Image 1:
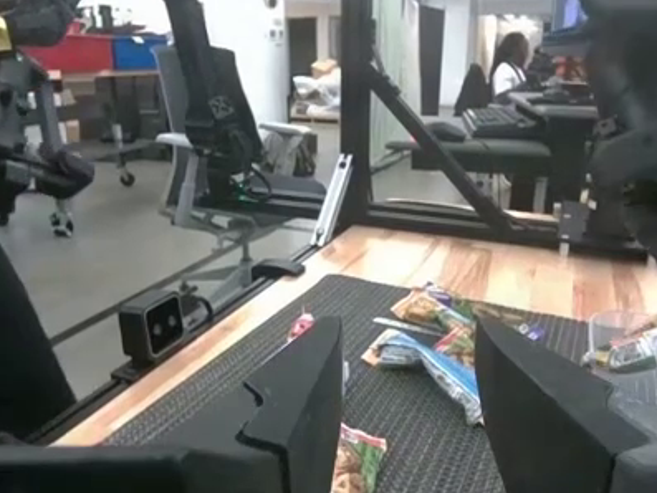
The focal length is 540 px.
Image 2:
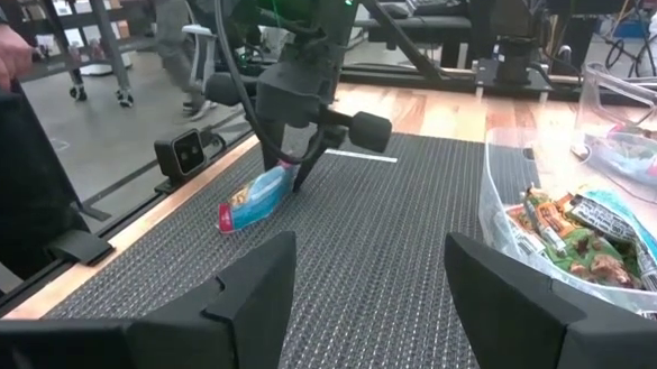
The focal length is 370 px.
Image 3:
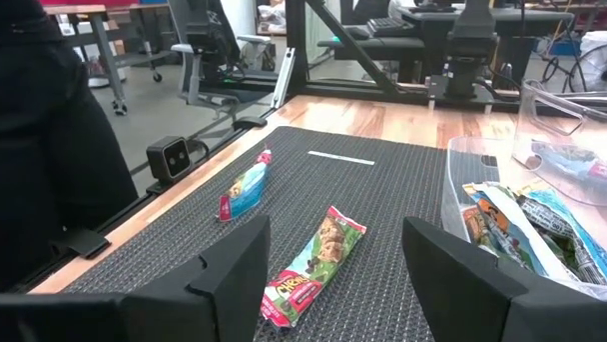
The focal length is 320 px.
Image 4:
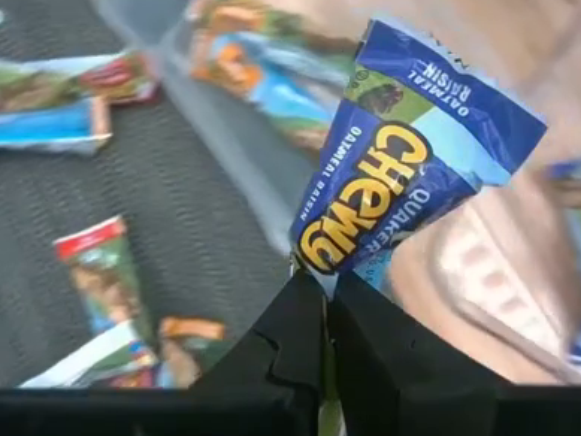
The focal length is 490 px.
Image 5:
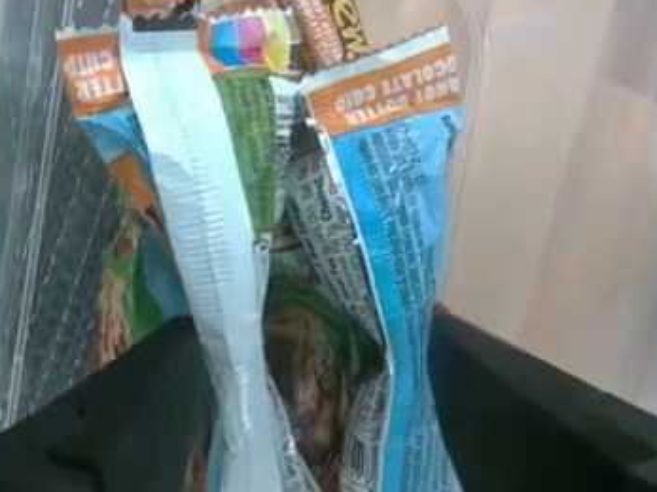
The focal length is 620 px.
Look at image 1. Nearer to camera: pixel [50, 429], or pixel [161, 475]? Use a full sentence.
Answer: Between pixel [50, 429] and pixel [161, 475], the one that comes first in depth is pixel [161, 475].
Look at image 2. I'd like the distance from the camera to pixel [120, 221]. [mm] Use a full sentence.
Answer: The camera depth at pixel [120, 221] is 364 millimeters.
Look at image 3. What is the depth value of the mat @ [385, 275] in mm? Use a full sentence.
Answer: Seen from the camera, the mat @ [385, 275] lies at a depth of 284 millimeters.
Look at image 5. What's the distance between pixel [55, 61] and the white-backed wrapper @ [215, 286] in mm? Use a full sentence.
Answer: Measured point to point, pixel [55, 61] and the white-backed wrapper @ [215, 286] are 88 millimeters apart.
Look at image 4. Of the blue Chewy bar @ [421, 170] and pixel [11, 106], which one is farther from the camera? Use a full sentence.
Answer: Checking pixel [11, 106] against the blue Chewy bar @ [421, 170], the farther from the camera turns out to be pixel [11, 106].
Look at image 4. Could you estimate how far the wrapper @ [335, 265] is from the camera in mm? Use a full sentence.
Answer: Looking through the camera, the wrapper @ [335, 265] is about 98 millimeters away.
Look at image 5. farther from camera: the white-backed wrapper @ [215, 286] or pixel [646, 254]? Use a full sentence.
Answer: Of the white-backed wrapper @ [215, 286] and pixel [646, 254], the camera is farther from pixel [646, 254].
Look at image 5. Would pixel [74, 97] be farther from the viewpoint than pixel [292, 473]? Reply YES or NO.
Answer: NO.
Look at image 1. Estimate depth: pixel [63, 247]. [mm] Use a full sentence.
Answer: Looking through the camera, pixel [63, 247] is about 3236 millimeters away.
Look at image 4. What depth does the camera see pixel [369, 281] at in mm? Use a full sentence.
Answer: The estimated depth of pixel [369, 281] from the camera is 102 millimeters.
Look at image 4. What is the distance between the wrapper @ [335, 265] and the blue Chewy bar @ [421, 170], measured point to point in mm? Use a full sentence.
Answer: A string stretched from the wrapper @ [335, 265] to the blue Chewy bar @ [421, 170] would measure 25 millimeters.
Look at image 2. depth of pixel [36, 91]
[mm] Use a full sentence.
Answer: The distance between the camera and pixel [36, 91] comes out to 3551 millimeters.
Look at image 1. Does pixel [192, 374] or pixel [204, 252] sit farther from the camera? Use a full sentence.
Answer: Of pixel [192, 374] and pixel [204, 252], the camera is farther from pixel [204, 252].
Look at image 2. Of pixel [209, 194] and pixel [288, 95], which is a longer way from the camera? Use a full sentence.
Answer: Depth comparison of pixel [209, 194] and pixel [288, 95]: the farther is pixel [209, 194].
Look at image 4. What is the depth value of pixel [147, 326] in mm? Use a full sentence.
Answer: Pixel [147, 326] appears at a camera distance of 309 millimeters.
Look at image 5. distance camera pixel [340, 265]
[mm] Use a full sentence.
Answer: Pixel [340, 265] has a depth from the camera of 119 millimeters.
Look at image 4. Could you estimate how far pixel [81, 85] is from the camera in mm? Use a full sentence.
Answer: From the lens, pixel [81, 85] is about 308 millimeters away.
